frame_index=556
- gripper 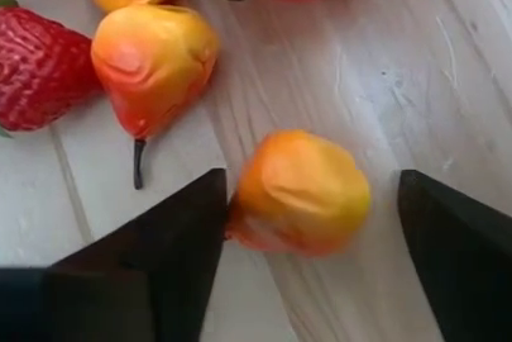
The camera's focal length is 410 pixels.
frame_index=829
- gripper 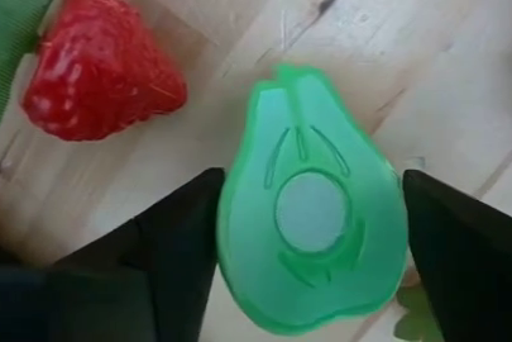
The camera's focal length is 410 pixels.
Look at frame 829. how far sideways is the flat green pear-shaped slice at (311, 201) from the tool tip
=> left: 3 mm
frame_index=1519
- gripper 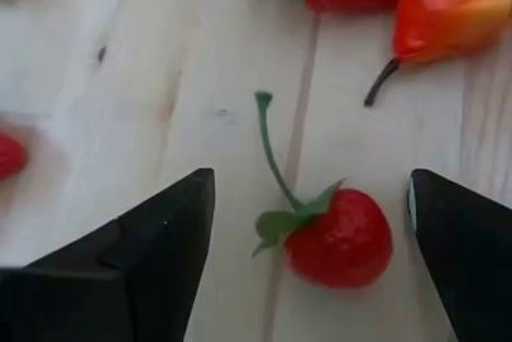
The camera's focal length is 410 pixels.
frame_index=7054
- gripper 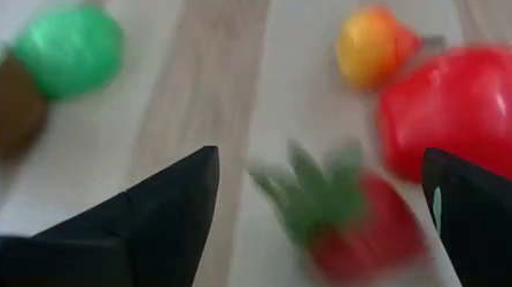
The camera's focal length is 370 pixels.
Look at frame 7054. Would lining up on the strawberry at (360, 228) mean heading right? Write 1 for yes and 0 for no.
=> 1
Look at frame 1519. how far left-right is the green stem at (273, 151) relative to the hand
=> left: 11 mm
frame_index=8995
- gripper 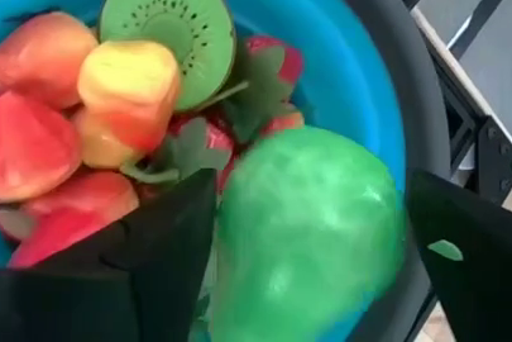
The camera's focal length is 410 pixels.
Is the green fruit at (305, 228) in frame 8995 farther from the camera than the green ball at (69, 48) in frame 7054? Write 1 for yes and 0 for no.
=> 0
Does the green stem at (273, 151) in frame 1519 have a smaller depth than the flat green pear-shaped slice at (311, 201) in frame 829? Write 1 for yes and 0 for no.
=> 0
